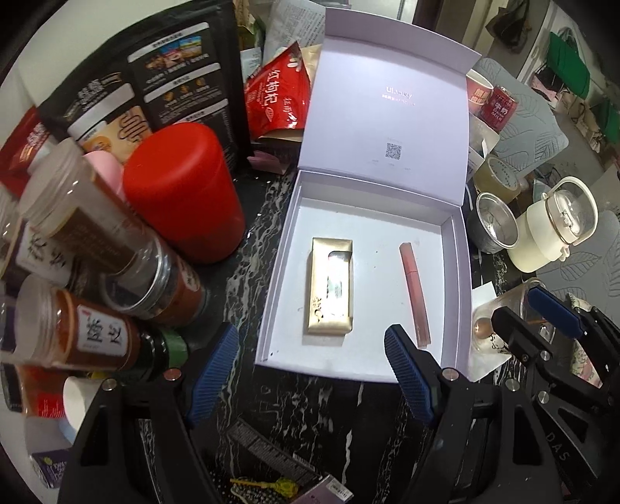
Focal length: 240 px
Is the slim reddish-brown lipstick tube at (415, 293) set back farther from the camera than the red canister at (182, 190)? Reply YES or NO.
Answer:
YES.
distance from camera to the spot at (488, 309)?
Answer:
Around 229 mm.
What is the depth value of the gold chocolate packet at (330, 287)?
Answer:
Around 237 mm.
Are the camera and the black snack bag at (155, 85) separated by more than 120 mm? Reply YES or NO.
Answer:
YES.
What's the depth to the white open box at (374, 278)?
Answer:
Around 283 mm.
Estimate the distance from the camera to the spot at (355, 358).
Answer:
Around 247 mm.
